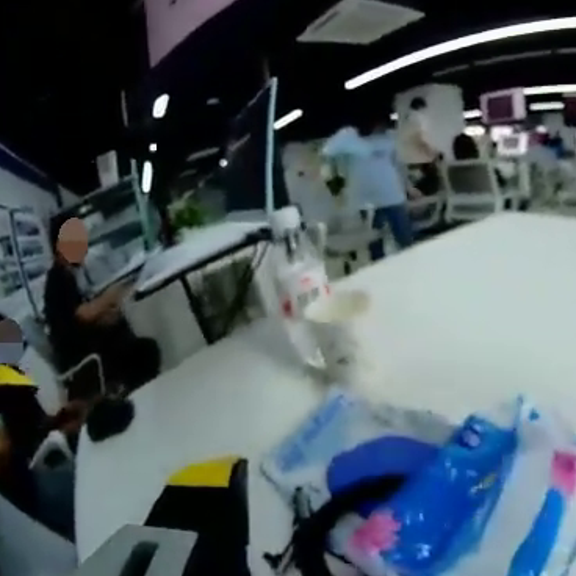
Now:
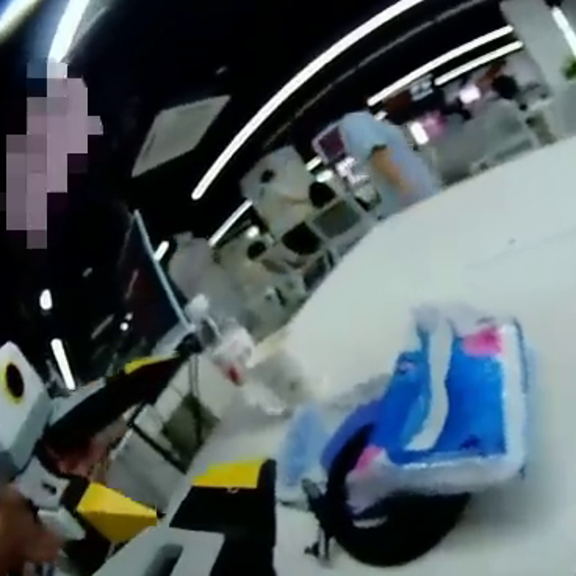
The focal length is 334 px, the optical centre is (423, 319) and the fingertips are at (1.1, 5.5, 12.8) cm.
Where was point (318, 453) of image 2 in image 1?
[328, 456]
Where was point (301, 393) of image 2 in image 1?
[346, 371]
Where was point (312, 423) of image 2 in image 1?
[338, 414]
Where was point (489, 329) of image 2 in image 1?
[574, 456]
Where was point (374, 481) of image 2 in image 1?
[367, 564]
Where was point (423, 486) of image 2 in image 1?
out of view
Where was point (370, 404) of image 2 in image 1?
[412, 441]
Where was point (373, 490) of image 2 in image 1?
[360, 565]
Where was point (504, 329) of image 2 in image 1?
out of view
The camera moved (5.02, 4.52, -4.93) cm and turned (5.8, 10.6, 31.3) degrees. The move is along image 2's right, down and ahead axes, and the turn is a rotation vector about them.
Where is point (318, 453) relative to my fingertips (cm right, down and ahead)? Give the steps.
Match in image 1: (328, 456)
Lens distortion: significant, but it mostly cancels in the depth
Without the rotation = (328, 456) rotated by (-5.8, -10.6, -31.3) degrees = (360, 555)
Disparity in y = 555 - 453 = 102 px
Pixels from centre = 555 - 319 = 236 px
Depth = (focal length · move down - pixels from centre · move ahead) / disparity = (334 · 4.52 - 236 · (-4.93)) / 102 = (1509.68 - (-1163.48)) / 102 = 2673.16 / 102 = 26.2 cm
Right of the camera ≈ -9.1 cm
Down from the camera ≈ 11.5 cm
Offset = (right, down, depth) - fingertips = (-9.1, 11.5, 26.2) - (1.1, 5.5, 12.8) = (-10.2, 6.0, 13.4) cm
Between the fingers? no
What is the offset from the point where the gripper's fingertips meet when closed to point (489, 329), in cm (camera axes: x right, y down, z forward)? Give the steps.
Match in image 1: (574, 456)
Lens distortion: too large to triangulate
Estimated depth ≈ 23.8 cm
Right of the camera = (x - centre x) · depth / focal length = (489 - 423) · 23.8 / 334 = 4.7 cm
Down from the camera = (y - centre y) · depth / focal length = (329 - 319) · 23.8 / 334 = 0.7 cm
Offset = (right, down, depth) - fingertips = (4.7, 0.7, 23.8) - (1.1, 5.5, 12.8) = (3.6, -4.8, 11.0) cm
Between the fingers? no
